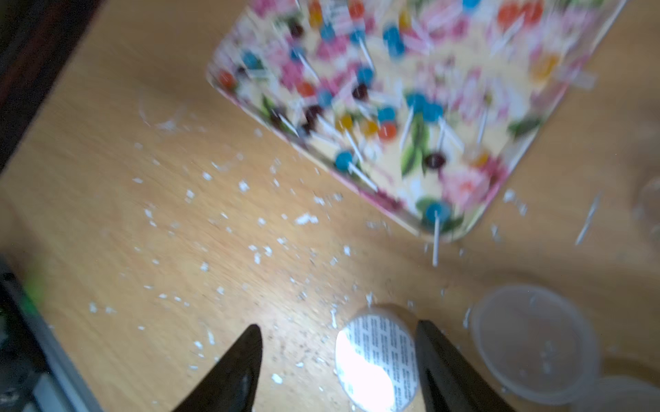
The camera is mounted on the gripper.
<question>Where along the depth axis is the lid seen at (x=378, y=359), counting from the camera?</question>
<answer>148 millimetres</answer>
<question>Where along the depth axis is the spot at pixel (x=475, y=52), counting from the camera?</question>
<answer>178 millimetres</answer>
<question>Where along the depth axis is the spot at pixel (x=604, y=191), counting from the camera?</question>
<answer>138 millimetres</answer>
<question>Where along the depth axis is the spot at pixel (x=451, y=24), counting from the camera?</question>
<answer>189 millimetres</answer>
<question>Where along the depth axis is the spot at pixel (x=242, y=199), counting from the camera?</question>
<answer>220 millimetres</answer>
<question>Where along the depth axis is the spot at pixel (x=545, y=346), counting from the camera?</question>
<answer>130 millimetres</answer>
